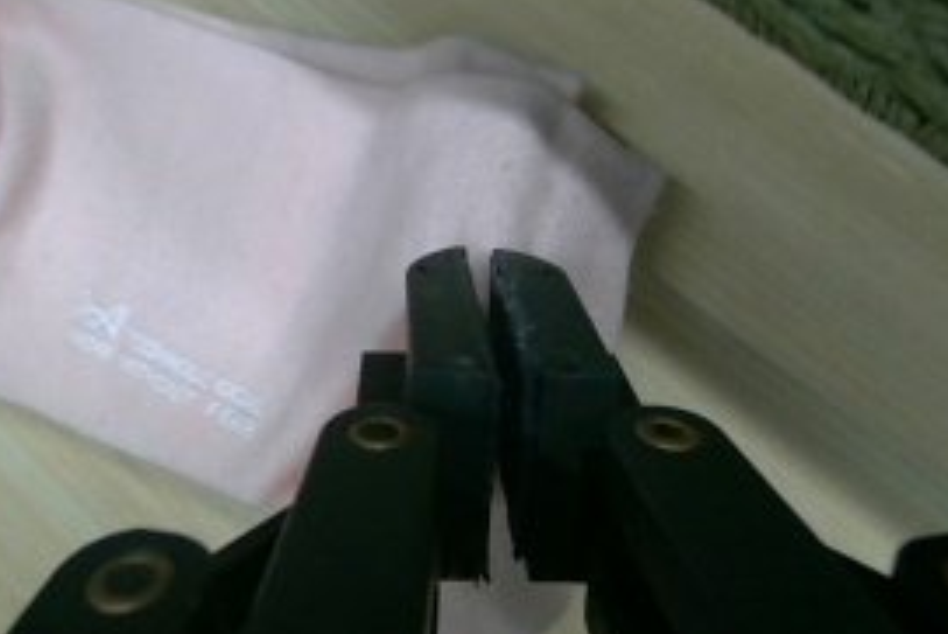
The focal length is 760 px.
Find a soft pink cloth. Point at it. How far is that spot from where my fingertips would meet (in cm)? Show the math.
Where the fingertips would meet: pixel (471, 309), depth ~ 11.2 cm
Soft pink cloth: pixel (183, 176), depth ~ 14.2 cm
Forward = object depth - fingertip depth = 14.2 - 11.2 = 3.0 cm
Right of the fingertips ~ -5.1 cm
Down from the fingertips ~ -2.3 cm
Total distance = sqrt(forward**2 + right**2 + down**2) = sqrt(3.0**2 + (-5.1)**2 + (-2.3)**2) = 6.3 cm
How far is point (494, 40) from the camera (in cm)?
14.9
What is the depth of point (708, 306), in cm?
14.2
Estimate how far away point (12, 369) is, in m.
0.141
